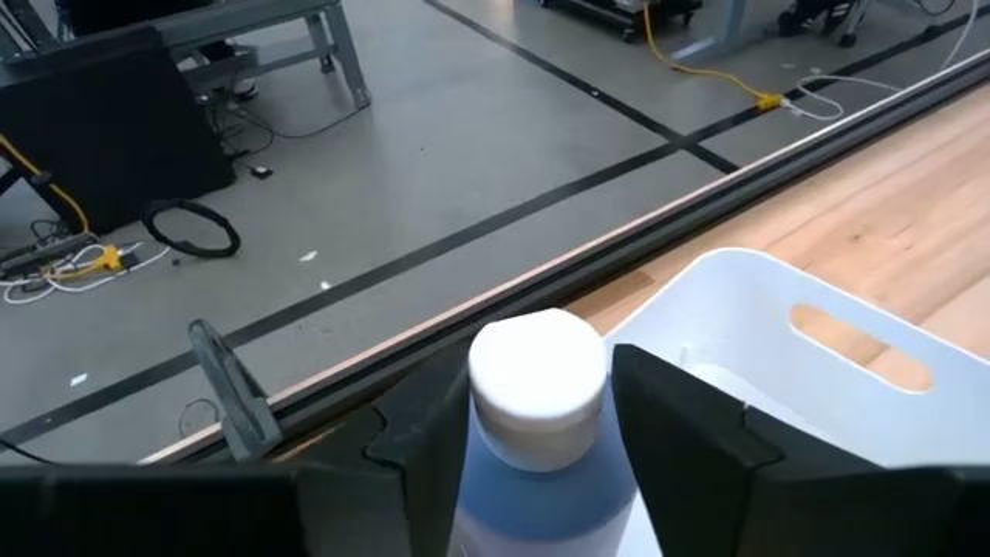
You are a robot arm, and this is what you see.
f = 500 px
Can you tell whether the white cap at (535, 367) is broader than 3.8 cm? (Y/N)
N
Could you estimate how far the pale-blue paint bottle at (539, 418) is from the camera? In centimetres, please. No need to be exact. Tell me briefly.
The pale-blue paint bottle at (539, 418) lies at roughly 8 cm from the camera.
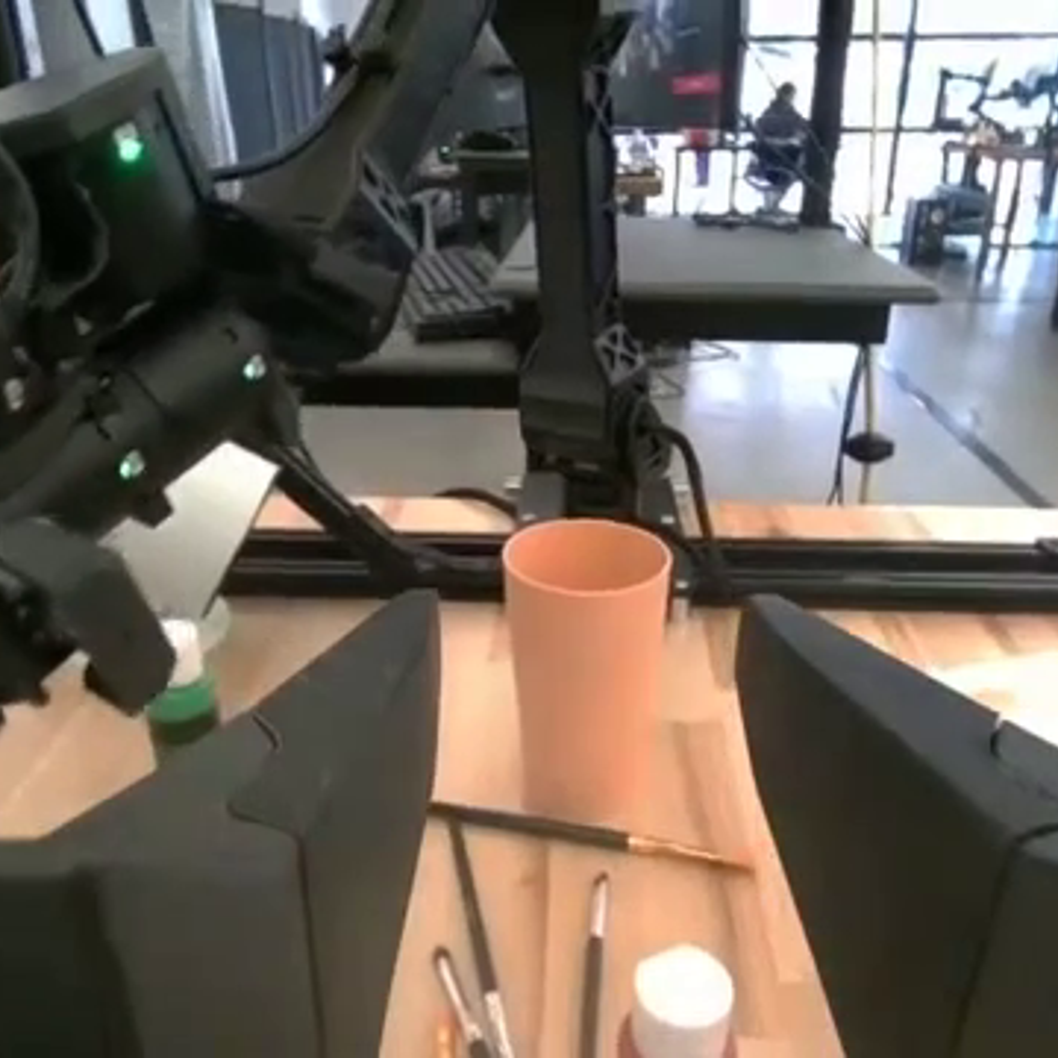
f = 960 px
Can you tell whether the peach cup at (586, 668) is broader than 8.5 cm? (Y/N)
N
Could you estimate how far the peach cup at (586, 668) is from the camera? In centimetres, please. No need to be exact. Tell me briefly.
The peach cup at (586, 668) lies at roughly 42 cm from the camera.
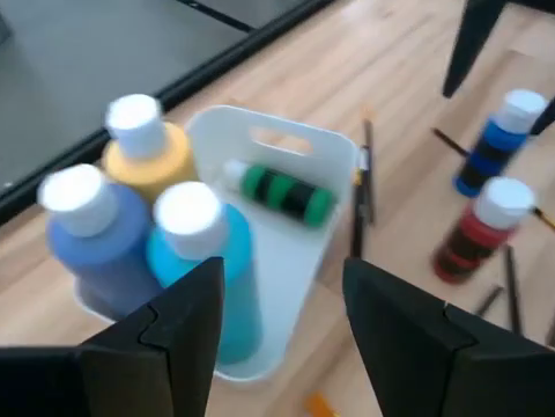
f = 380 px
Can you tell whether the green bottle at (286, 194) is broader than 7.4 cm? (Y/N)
N
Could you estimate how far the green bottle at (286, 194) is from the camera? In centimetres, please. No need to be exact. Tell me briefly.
The green bottle at (286, 194) lies at roughly 32 cm from the camera.
